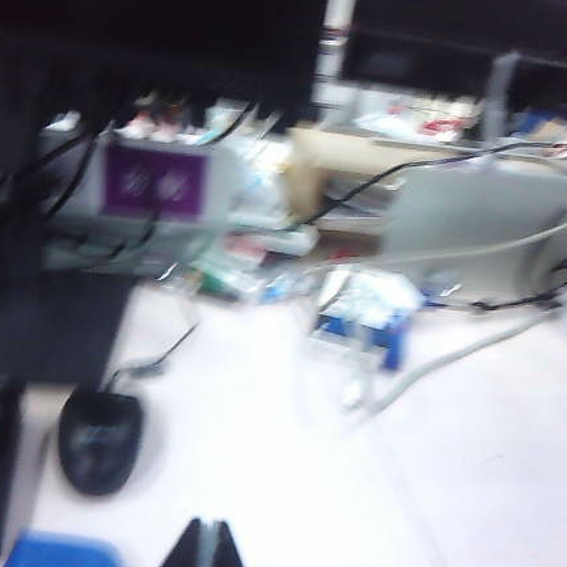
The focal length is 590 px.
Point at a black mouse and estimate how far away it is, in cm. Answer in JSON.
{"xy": [100, 428], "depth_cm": 41.7}
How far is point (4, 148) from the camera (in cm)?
53.8
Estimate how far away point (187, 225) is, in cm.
67.8
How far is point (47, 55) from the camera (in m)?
0.443
